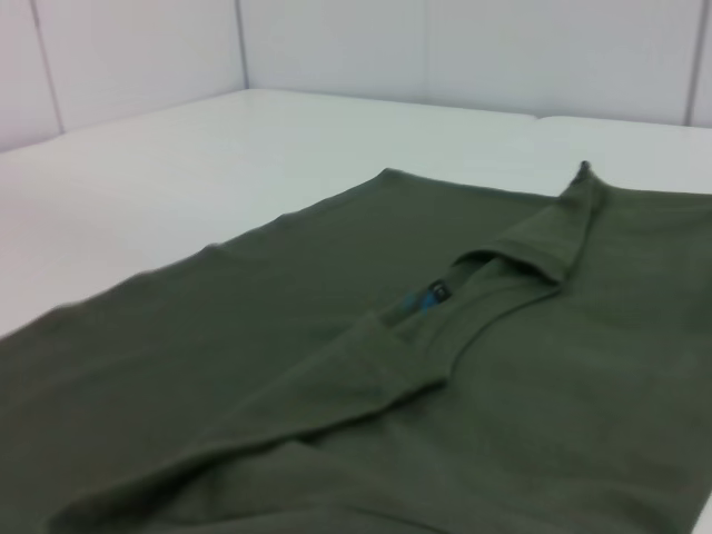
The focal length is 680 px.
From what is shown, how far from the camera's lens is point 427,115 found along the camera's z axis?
3.315ft

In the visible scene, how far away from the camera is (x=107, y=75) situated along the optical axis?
1.06 metres

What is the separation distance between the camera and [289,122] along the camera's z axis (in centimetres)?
101.9

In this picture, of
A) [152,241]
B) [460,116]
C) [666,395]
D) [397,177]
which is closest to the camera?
[666,395]

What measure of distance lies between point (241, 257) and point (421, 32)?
0.63m

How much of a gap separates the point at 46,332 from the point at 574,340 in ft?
1.16

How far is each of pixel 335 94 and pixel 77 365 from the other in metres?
0.86

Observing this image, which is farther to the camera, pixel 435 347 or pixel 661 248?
pixel 661 248

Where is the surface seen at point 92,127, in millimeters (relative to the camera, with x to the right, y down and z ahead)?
(-393, -222, 1052)

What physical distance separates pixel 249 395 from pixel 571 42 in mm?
734

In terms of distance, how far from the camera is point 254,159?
85.3cm

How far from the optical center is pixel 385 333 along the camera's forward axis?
0.43 m

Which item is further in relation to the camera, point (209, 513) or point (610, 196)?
point (610, 196)

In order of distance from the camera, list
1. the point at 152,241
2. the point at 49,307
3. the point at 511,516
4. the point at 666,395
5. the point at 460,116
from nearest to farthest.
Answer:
the point at 511,516
the point at 666,395
the point at 49,307
the point at 152,241
the point at 460,116

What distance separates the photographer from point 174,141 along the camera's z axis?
95.5 centimetres

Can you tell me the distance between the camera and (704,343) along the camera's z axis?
1.319 feet

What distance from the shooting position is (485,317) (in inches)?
17.47

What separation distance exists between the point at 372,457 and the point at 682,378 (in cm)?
17.7

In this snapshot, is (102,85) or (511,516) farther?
(102,85)

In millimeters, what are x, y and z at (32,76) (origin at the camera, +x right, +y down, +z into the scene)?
(-445, -276, 967)

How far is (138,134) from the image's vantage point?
3.302 ft

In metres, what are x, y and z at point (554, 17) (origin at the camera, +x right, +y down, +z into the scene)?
(0.274, -0.338, 0.910)

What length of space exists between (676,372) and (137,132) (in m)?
0.85
